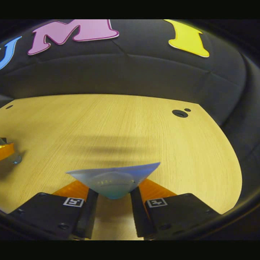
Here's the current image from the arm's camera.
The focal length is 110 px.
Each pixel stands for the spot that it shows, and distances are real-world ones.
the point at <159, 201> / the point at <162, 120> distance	25.6cm
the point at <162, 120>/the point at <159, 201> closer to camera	the point at <159, 201>
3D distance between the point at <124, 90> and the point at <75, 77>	22.6cm
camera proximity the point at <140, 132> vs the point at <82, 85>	the point at <140, 132>
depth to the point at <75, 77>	36.8cm
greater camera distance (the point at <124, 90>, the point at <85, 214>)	the point at <124, 90>
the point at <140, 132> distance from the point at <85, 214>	21.5cm
